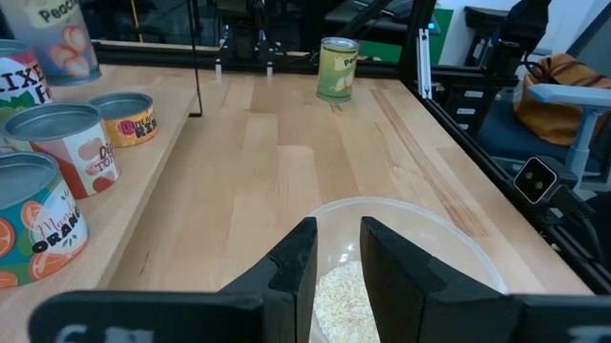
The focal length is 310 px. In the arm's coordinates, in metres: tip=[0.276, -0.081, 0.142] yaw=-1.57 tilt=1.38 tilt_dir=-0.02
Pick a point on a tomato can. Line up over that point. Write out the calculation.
Tomato can: at (58, 130)
Spot straight below the gripper: below the image
Error right in the image ≈ -0.199 m
Error up in the image ≈ 0.135 m
Image right, in the arm's axes = (cos(yaw), sin(yaw)) = (cos(-1.57), sin(-1.57)) = (0.001, -1.000)
Image up, in the arm's axes = (-sin(yaw), cos(yaw)) = (1.000, 0.001)
Move = error right × image right + error up × image up = -0.199 × (0.001, -1.000) + 0.135 × (1.000, 0.001) = (0.135, 0.199) m
New position = tip + move = (0.276, -0.081) + (0.135, 0.199) = (0.411, 0.118) m
Length of the move = √(0.135² + 0.199²) = 0.240 m
Lined up already (within 0.02 m)? 0.240 ≥ 0.02, so no
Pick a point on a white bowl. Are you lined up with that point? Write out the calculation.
White bowl: at (431, 232)
Spot straight below the gripper: below the image
Error right in the image ≈ 0.107 m
Error up in the image ≈ 0.116 m
Image right, in the arm's axes = (cos(yaw), sin(yaw)) = (cos(-1.57), sin(-1.57)) = (0.001, -1.000)
Image up, in the arm's axes = (-sin(yaw), cos(yaw)) = (1.000, 0.001)
Move = error right × image right + error up × image up = 0.107 × (0.001, -1.000) + 0.116 × (1.000, 0.001) = (0.116, -0.107) m
New position = tip + move = (0.276, -0.081) + (0.116, -0.107) = (0.392, -0.188) m
Length of the move = √(0.116² + (-0.107)²) = 0.158 m
Lined up (within 0.02 m)? 0.158 ≥ 0.02, so no
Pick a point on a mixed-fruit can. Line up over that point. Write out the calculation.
Mixed-fruit can: at (24, 90)
Spot straight below the gripper: below the image
Error right in the image ≈ -0.267 m
Error up in the image ≈ 0.194 m
Image right, in the arm's axes = (cos(yaw), sin(yaw)) = (cos(-1.57), sin(-1.57)) = (0.001, -1.000)
Image up, in the arm's axes = (-sin(yaw), cos(yaw)) = (1.000, 0.001)
Move = error right × image right + error up × image up = -0.267 × (0.001, -1.000) + 0.194 × (1.000, 0.001) = (0.194, 0.267) m
New position = tip + move = (0.276, -0.081) + (0.194, 0.267) = (0.470, 0.186) m
Length of the move = √(0.194² + 0.267²) = 0.330 m
Lined up already (within 0.02 m)? 0.330 ≥ 0.02, so no
